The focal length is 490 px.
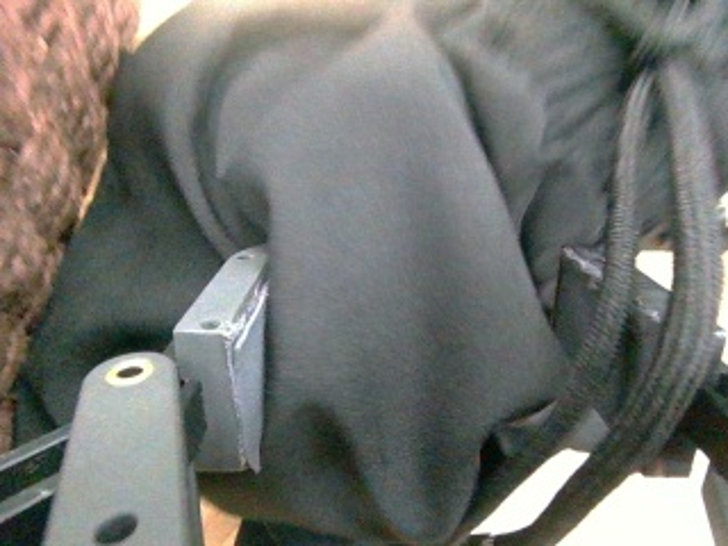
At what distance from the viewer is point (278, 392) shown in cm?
8.9

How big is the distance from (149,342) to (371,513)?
0.06m

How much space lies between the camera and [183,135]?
0.11 metres

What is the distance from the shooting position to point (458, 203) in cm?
8.9

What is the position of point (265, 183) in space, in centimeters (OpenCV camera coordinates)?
(-1.8, -1.7, 9.3)

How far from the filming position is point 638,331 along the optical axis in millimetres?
79

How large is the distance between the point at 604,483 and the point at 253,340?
0.200ft

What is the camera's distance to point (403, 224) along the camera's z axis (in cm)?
9.1

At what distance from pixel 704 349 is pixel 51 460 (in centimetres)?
9.2

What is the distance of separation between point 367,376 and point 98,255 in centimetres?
8.4

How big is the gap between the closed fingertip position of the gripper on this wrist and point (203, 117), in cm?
6.5

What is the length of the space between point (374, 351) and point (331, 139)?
0.133 feet

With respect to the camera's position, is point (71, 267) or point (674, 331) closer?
point (674, 331)

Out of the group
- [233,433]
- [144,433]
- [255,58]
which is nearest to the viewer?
[144,433]

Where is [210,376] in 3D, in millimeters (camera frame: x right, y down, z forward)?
(-24, 16, 76)

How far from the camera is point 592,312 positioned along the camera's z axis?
0.09m

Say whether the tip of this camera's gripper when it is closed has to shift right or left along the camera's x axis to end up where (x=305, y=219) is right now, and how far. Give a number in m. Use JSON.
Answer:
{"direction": "left", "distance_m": 0.023}

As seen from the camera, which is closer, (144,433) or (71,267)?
(144,433)

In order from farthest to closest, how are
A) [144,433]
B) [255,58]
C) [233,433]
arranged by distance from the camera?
[255,58]
[233,433]
[144,433]

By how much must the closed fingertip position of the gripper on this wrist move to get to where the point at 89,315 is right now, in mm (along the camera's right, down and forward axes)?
(-78, 4, 7)

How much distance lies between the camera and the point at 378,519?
3.68 inches

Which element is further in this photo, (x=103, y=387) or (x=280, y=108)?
(x=280, y=108)

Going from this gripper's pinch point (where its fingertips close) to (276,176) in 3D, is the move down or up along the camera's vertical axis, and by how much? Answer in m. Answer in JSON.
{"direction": "up", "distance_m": 0.025}

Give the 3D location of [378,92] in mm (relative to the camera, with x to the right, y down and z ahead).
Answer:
(3, -34, 93)

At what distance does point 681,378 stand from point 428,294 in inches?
1.62

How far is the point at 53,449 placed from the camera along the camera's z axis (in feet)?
0.22

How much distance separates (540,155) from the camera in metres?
0.11
